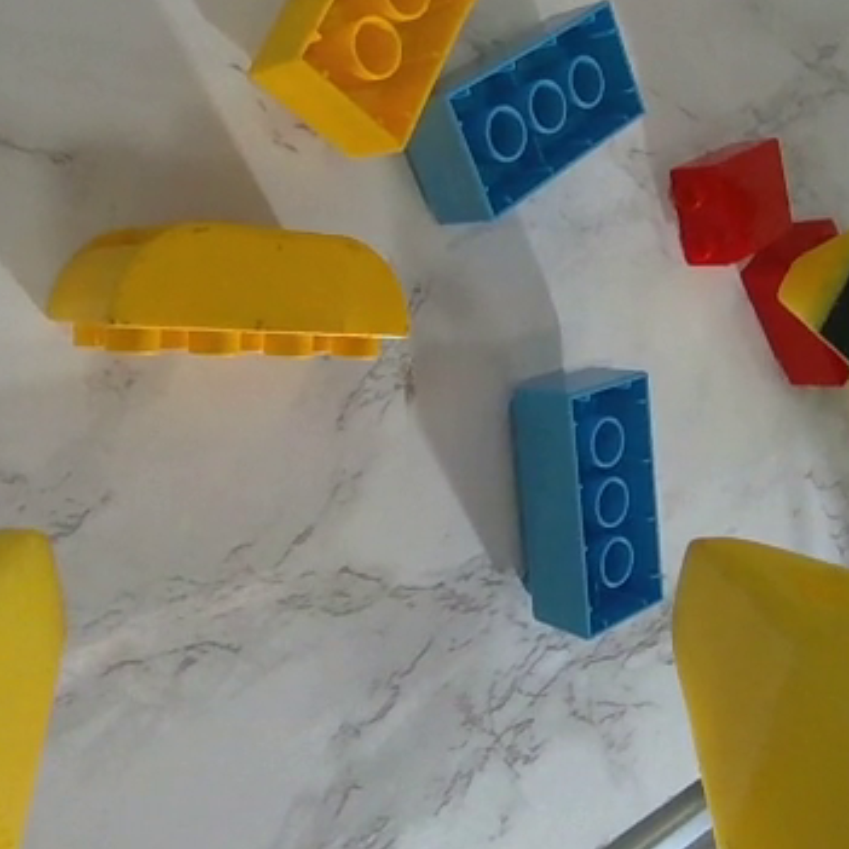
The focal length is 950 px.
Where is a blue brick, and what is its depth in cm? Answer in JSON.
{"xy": [581, 424], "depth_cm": 24.2}
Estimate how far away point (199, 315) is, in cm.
16.3
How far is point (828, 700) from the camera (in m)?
0.065
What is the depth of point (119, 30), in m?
0.187
